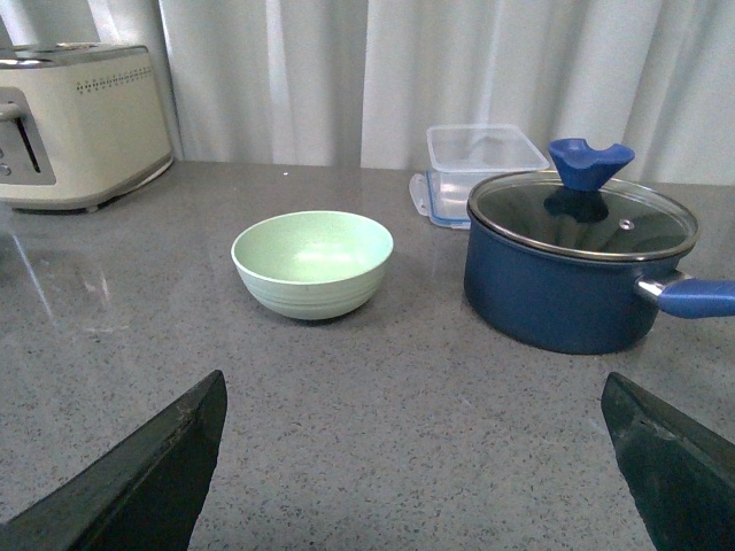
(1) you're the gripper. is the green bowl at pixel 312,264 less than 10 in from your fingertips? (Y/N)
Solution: N
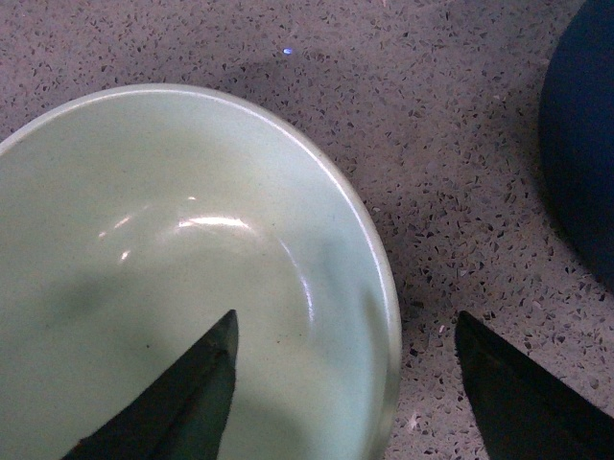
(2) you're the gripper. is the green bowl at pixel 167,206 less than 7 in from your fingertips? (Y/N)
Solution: Y
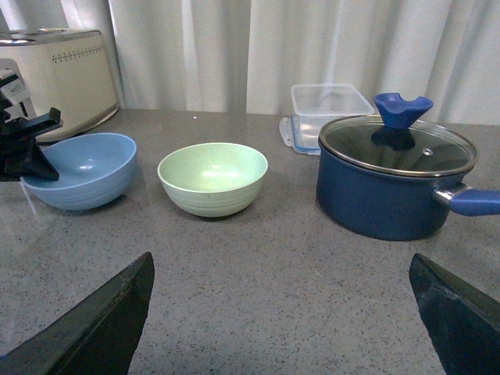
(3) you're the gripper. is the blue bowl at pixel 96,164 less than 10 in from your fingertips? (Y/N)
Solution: N
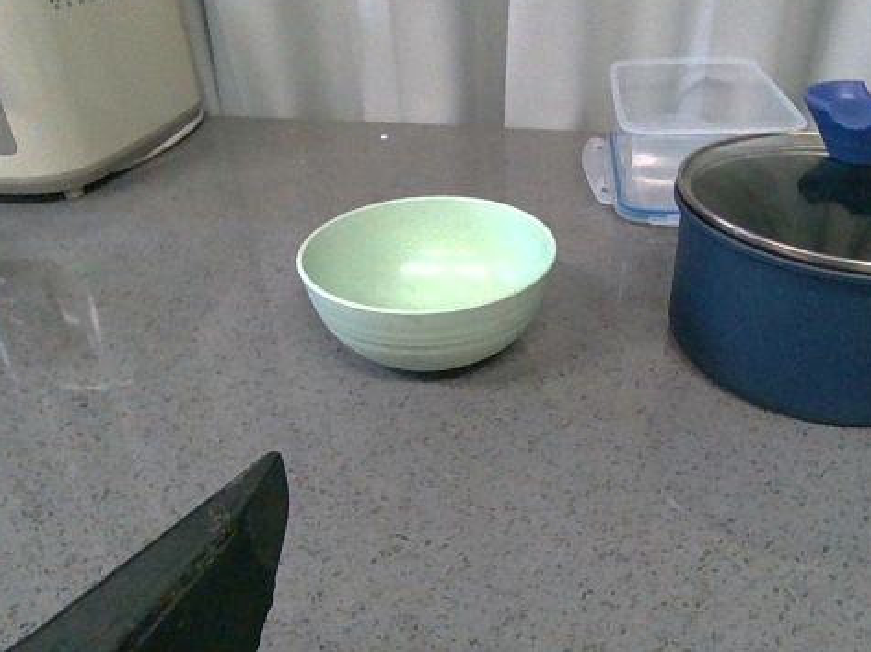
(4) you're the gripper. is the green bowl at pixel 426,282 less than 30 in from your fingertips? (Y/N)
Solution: Y
